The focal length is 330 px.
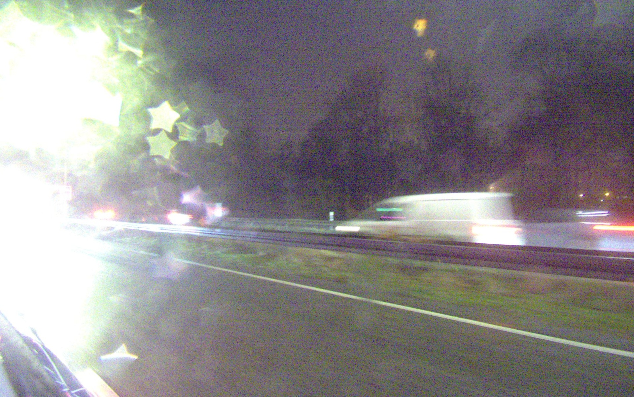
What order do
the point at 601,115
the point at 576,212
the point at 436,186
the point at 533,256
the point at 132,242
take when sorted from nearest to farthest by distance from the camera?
the point at 533,256, the point at 576,212, the point at 132,242, the point at 601,115, the point at 436,186

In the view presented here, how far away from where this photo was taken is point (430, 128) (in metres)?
29.8

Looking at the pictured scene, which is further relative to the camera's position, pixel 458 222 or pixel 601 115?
pixel 601 115

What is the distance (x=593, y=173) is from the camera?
15.1 m

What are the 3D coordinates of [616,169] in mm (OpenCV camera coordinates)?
(14189, -1239, 15364)

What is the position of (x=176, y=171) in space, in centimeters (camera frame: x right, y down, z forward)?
(-1815, -338, 4418)

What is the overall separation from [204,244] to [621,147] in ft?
58.4

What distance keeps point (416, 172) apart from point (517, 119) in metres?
41.9

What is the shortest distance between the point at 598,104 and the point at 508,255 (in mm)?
14828

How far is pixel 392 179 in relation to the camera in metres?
52.5

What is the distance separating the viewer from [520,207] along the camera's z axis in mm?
7588

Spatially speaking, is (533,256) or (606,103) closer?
(533,256)

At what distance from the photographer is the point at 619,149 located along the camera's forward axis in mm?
15055

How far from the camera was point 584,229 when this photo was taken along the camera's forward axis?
9.54 meters

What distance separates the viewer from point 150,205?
46322 millimetres

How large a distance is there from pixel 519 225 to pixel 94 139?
2698 cm

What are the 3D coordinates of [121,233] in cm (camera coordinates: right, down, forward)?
(-892, 166, 1543)

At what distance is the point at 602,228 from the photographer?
9.30 m

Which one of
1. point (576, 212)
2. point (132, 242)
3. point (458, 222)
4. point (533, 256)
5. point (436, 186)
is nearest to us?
point (533, 256)

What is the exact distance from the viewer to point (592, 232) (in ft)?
30.9

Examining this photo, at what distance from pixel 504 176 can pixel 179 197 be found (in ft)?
125

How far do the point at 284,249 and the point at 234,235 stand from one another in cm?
154

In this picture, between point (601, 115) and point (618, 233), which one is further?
point (601, 115)
